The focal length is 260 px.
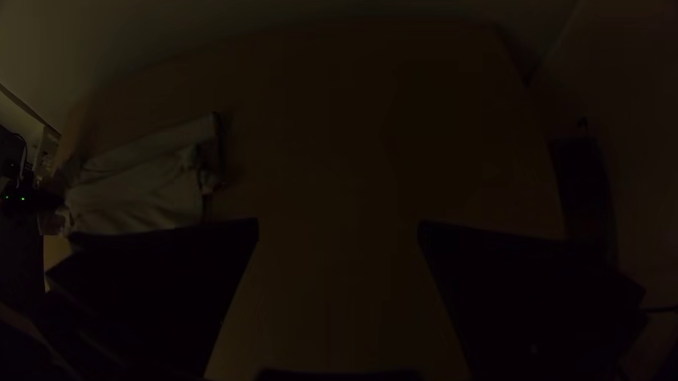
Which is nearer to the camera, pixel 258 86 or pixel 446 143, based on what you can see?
pixel 446 143

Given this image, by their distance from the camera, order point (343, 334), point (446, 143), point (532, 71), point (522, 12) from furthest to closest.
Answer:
point (532, 71), point (522, 12), point (446, 143), point (343, 334)

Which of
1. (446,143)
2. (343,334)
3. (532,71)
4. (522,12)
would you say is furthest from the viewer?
(532,71)

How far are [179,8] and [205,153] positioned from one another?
305 mm

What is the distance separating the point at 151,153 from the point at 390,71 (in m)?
0.389

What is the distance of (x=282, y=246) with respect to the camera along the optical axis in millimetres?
277

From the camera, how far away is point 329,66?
33.3 centimetres

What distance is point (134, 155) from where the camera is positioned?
32.7cm

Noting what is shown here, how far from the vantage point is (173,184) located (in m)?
0.307

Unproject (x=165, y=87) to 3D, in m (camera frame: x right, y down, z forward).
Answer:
(-0.330, -0.185, 0.369)

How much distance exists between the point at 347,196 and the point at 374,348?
17.8cm

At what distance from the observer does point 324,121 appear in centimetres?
31.0

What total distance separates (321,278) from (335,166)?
12.8 centimetres

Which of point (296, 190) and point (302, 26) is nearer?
point (296, 190)

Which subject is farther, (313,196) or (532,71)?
(532,71)

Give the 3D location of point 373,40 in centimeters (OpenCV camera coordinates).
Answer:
(5.4, -23.0, 33.9)

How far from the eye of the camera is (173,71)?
1.245 feet

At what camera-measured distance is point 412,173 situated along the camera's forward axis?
0.927 ft

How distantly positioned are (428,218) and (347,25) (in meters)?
0.325

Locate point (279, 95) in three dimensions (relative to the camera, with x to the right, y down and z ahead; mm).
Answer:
(-82, -130, 328)

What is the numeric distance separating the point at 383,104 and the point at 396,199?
124 mm

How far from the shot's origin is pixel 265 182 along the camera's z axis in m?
0.298

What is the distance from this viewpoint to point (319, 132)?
0.307m
